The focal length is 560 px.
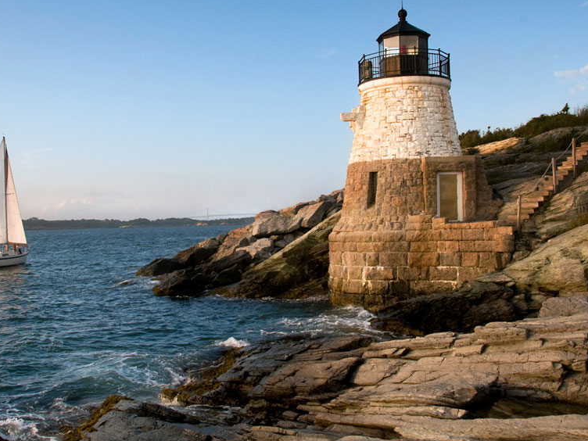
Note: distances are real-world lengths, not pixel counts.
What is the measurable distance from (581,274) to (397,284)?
18.6ft

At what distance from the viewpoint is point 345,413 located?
894 cm

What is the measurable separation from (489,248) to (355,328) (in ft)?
16.0

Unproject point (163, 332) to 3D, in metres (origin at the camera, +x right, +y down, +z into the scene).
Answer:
(-4.10, 3.51, 17.57)

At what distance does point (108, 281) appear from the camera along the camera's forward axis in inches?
1304

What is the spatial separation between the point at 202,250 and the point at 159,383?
1905cm

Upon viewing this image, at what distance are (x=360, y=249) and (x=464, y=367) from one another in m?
9.14

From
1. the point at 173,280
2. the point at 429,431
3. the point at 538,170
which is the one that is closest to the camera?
the point at 429,431

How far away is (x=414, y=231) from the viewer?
1771cm

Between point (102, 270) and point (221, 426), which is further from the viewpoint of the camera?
point (102, 270)

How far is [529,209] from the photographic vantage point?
1720 cm

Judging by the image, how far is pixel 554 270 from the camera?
1411 centimetres

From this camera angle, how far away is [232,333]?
54.5ft

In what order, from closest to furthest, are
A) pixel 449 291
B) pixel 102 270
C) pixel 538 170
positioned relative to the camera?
pixel 449 291 < pixel 538 170 < pixel 102 270

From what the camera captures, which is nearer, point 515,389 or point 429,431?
point 429,431

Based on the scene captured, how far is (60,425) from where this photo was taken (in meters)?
10.0

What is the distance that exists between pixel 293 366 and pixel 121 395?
344 cm

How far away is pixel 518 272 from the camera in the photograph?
15046mm

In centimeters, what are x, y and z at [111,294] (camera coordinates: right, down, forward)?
(-889, 359, 2724)

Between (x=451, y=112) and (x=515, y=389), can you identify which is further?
(x=451, y=112)

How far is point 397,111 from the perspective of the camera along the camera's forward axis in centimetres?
1841

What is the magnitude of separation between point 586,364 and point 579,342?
1.46 feet

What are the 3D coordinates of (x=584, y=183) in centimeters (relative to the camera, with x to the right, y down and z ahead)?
(908, -116, 1741)
